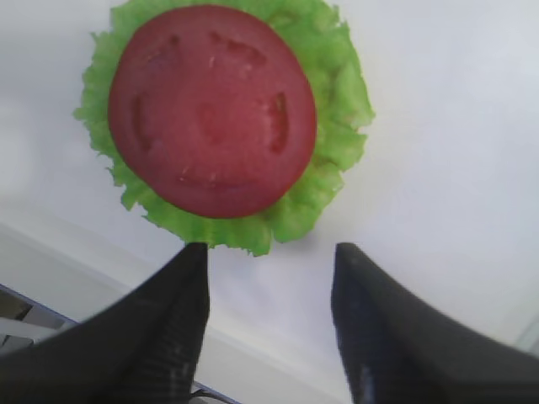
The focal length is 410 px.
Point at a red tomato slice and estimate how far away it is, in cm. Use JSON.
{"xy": [212, 113], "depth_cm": 15.6}
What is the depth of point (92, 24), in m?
0.189
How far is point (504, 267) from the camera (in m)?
0.192
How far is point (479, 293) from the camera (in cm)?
19.7
